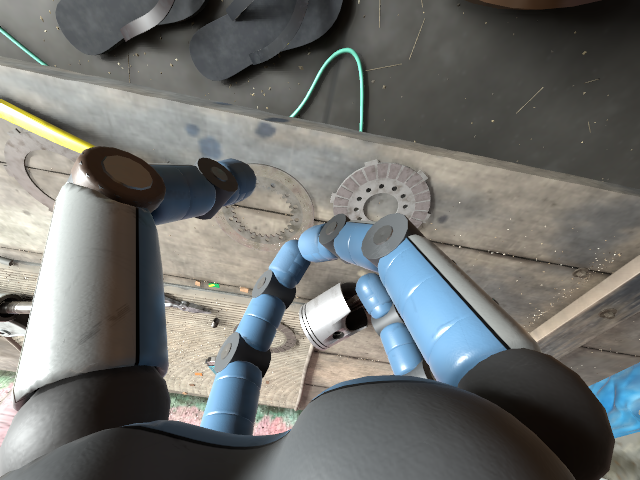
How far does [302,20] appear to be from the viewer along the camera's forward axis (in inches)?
13.40

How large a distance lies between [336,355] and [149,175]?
0.468m

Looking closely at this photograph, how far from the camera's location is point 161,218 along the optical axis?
90 mm

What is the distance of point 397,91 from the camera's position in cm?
42.1

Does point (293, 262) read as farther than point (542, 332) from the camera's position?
No

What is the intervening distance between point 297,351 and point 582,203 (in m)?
0.432

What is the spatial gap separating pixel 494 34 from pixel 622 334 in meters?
0.474

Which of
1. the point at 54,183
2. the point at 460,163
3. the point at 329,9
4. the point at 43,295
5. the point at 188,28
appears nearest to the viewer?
the point at 43,295

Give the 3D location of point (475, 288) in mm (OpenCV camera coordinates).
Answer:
(39, 12, 68)

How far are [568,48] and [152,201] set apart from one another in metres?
0.560

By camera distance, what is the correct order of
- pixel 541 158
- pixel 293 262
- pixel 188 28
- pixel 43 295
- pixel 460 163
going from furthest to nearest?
pixel 541 158
pixel 188 28
pixel 460 163
pixel 293 262
pixel 43 295

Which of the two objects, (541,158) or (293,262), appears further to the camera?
(541,158)

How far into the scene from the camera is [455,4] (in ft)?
1.158

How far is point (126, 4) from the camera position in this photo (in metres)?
0.360

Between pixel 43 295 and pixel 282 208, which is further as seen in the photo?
pixel 282 208

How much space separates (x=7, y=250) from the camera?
35.1cm

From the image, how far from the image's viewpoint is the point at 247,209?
0.289 metres

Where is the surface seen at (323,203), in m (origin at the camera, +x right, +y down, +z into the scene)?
(0.004, -0.038, 0.279)

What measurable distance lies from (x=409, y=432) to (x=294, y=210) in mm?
265

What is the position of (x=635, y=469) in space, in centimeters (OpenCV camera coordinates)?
(83.5, 60.7, 70.7)

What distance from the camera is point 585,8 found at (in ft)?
1.145

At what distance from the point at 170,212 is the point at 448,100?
1.545ft

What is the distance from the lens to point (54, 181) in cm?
27.9
